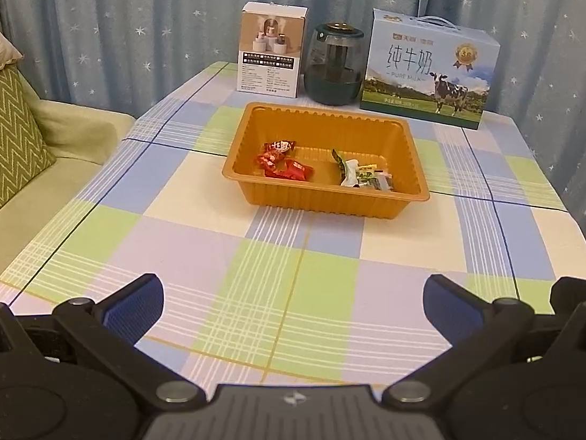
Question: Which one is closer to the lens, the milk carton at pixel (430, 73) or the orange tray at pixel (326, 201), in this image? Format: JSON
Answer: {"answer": "orange tray"}

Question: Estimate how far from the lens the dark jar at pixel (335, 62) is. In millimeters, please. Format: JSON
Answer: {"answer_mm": 809}

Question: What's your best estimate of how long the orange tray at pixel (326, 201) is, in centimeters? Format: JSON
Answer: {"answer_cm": 28.0}

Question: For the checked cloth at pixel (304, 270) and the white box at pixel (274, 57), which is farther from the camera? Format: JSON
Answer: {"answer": "white box"}

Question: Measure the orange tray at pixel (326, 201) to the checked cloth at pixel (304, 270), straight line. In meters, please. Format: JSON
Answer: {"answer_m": 0.109}

